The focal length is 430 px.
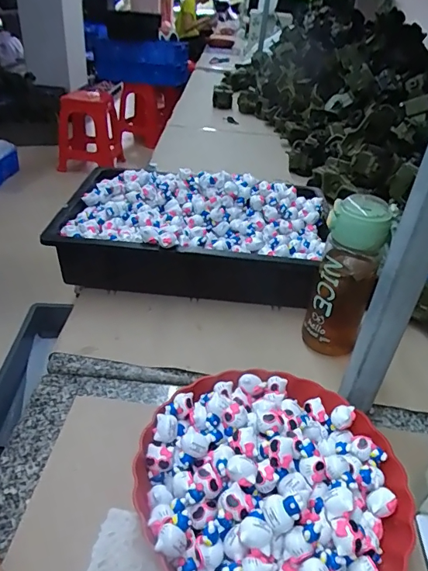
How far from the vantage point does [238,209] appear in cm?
75.7

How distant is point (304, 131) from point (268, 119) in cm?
36.6

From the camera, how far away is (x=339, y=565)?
13.41 inches

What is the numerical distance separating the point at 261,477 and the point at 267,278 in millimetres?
335

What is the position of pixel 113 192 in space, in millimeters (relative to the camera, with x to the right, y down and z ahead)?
(-186, -171, 803)

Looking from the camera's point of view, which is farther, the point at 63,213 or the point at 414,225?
the point at 63,213

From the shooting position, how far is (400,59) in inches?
54.07

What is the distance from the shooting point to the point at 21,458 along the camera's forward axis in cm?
44.2

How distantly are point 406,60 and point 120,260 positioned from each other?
48.07 inches

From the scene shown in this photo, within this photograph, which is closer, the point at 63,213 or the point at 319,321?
the point at 319,321

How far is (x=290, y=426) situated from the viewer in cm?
42.3

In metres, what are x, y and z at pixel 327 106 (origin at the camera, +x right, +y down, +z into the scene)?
(0.434, -0.682, 1.657)

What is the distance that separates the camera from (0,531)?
0.38 metres

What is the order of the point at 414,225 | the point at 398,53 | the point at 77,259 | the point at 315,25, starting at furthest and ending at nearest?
1. the point at 315,25
2. the point at 398,53
3. the point at 77,259
4. the point at 414,225

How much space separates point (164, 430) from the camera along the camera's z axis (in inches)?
16.75

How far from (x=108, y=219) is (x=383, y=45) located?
136.6cm

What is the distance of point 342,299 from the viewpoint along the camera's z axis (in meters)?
0.62

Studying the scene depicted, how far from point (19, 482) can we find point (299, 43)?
2172 millimetres

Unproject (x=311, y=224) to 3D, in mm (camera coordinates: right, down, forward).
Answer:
(173, -108, 770)

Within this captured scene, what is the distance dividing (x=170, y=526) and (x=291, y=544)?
0.09 meters

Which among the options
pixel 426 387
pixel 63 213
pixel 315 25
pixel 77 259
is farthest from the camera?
pixel 315 25

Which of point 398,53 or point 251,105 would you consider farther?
point 251,105

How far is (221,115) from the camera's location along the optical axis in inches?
78.50
